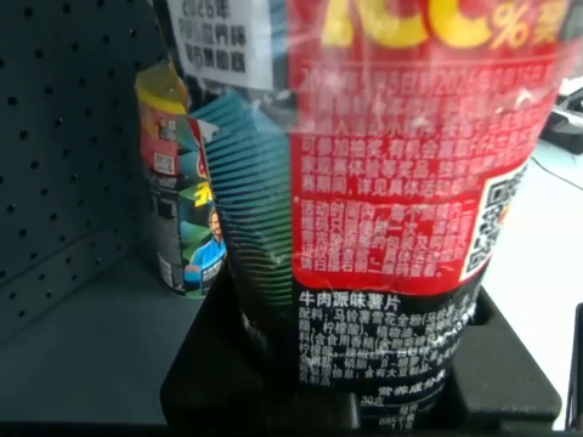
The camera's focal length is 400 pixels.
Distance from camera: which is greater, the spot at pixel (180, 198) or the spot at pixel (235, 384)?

the spot at pixel (180, 198)

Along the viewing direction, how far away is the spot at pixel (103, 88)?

about 30.5 cm

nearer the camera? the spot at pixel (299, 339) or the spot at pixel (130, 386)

the spot at pixel (299, 339)

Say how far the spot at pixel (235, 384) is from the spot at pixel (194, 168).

about 24.0 cm

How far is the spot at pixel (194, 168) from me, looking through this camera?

about 29.2 cm

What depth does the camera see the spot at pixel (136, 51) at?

about 31.4 cm

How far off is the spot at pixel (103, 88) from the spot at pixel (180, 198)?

about 10.0 cm

